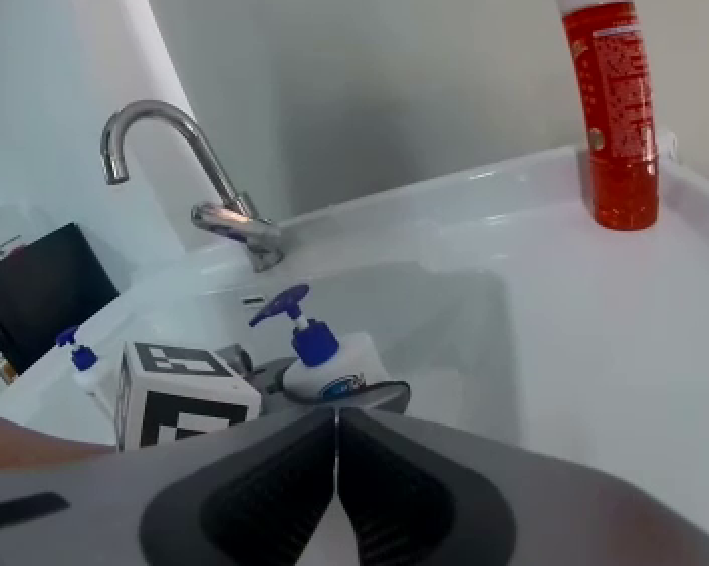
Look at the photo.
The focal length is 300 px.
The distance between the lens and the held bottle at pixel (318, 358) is 21 centimetres.
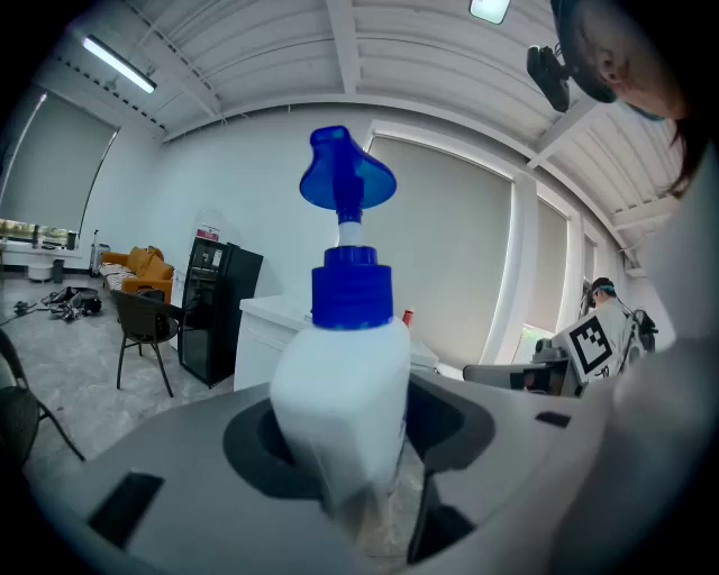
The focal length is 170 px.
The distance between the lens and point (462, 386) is 7 centimetres.
